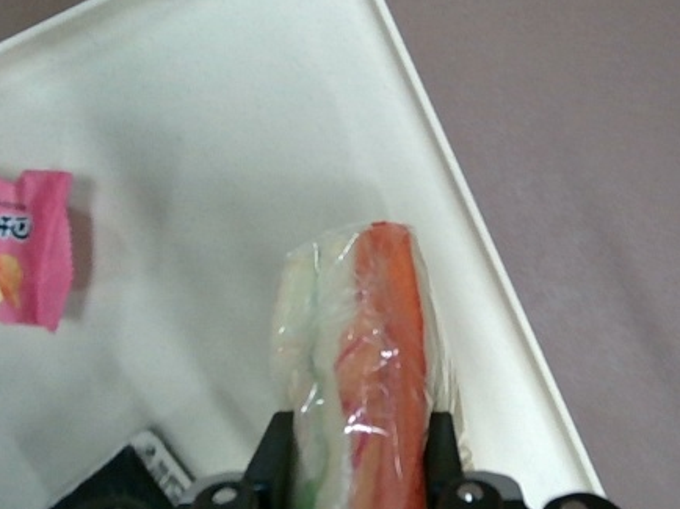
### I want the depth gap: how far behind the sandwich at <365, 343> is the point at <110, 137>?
88 millimeters

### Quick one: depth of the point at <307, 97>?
240 millimeters

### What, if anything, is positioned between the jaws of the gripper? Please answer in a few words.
A food item in clear plastic wrap

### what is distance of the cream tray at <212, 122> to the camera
245 millimeters

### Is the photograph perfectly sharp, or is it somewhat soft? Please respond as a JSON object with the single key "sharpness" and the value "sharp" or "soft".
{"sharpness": "soft"}

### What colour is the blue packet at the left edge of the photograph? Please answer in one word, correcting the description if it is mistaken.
Pink

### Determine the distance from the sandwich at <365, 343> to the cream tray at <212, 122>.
126 millimeters

